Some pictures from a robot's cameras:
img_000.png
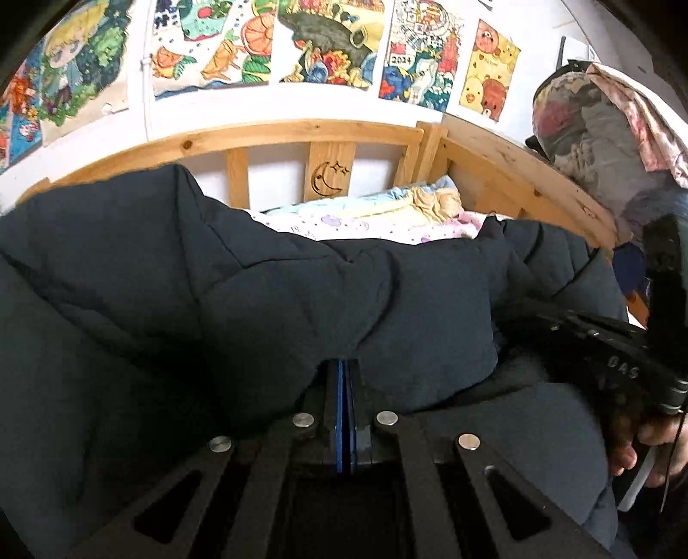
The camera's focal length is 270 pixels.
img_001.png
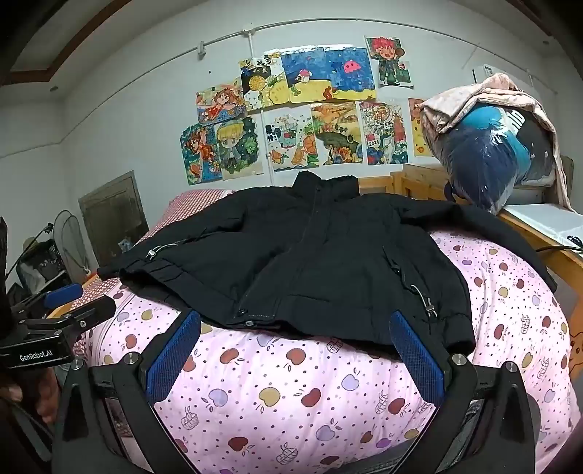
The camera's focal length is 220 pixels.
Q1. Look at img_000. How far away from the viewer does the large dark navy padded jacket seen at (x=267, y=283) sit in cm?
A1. 10.7 centimeters.

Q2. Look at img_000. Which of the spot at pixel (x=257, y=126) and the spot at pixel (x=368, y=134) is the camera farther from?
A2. The spot at pixel (x=368, y=134).

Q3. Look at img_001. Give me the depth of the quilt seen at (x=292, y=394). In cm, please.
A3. 15.9 centimeters.

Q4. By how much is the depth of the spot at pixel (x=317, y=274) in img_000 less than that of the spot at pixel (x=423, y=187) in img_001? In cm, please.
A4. 74.7 centimeters.

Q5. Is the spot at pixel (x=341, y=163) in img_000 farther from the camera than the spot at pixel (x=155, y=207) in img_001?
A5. No.

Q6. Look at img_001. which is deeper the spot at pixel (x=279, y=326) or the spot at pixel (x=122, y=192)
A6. The spot at pixel (x=122, y=192).

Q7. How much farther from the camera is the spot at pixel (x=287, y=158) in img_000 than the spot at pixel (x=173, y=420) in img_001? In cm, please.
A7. 41.3 centimeters.

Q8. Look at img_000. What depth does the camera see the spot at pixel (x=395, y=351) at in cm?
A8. 12.0 centimeters.

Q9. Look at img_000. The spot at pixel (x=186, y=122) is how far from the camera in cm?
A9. 40.5 centimeters.

